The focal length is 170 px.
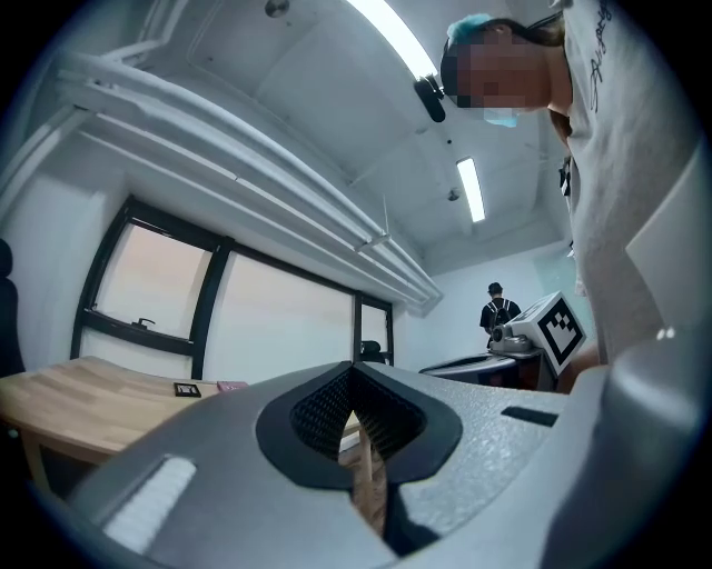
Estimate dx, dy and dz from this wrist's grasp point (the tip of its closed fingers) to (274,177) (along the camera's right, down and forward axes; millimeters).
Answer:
(-494, -699, 788)

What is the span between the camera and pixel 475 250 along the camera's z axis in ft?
9.024

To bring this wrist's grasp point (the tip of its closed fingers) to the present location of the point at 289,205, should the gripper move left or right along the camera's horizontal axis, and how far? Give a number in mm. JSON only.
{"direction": "left", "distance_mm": 447}

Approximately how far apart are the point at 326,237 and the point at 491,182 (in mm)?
2604

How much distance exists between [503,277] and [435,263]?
1.323 metres

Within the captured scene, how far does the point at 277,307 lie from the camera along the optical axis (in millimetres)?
1395

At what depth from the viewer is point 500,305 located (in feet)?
5.251

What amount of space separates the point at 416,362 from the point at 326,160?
3.145 m

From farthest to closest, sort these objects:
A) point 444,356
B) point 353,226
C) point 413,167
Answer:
point 444,356 → point 413,167 → point 353,226

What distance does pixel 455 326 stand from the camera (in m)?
2.619

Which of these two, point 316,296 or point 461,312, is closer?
point 316,296

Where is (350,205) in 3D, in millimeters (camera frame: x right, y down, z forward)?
(-10, -537, 1135)

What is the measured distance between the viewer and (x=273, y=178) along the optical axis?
35.32 inches

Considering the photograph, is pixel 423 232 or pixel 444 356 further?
pixel 423 232

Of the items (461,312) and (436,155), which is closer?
(436,155)

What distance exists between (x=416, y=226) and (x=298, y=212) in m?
2.401

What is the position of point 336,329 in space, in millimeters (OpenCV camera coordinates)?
(-177, 549, 1829)

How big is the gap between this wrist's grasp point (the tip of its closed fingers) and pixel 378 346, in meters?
1.800

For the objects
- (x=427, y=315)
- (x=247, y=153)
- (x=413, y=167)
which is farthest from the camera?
(x=427, y=315)

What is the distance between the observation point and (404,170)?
196.7 cm

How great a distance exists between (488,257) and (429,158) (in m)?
2.031

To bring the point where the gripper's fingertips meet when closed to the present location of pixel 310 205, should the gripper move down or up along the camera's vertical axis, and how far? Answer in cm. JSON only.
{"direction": "up", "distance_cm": 58.8}

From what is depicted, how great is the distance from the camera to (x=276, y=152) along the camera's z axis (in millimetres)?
735

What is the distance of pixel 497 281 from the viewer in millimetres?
2329

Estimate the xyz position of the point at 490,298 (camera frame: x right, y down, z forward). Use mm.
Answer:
(2301, 301, 2348)

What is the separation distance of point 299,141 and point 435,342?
11.808ft

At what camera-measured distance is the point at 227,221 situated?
0.965 meters
